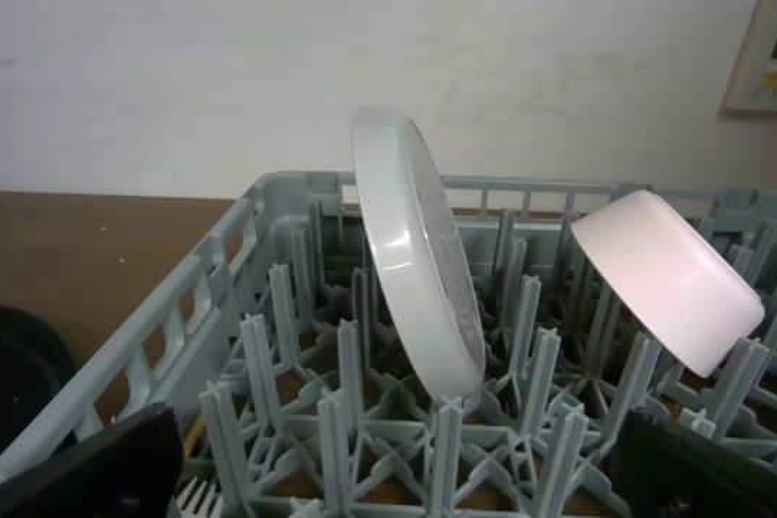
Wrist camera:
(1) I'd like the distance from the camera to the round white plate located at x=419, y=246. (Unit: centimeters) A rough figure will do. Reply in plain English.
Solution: The camera sees the round white plate located at x=419, y=246 at a depth of 21 centimeters.
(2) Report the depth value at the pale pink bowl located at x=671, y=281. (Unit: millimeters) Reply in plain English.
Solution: Measured from the camera, the pale pink bowl located at x=671, y=281 is 243 millimeters away.
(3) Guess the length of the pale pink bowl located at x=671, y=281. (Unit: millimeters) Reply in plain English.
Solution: End to end, the pale pink bowl located at x=671, y=281 spans about 101 millimeters.
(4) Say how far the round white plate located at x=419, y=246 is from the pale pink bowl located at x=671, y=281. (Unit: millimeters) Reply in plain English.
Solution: In the real scene, the round white plate located at x=419, y=246 and the pale pink bowl located at x=671, y=281 are separated by 140 millimeters, point to point.
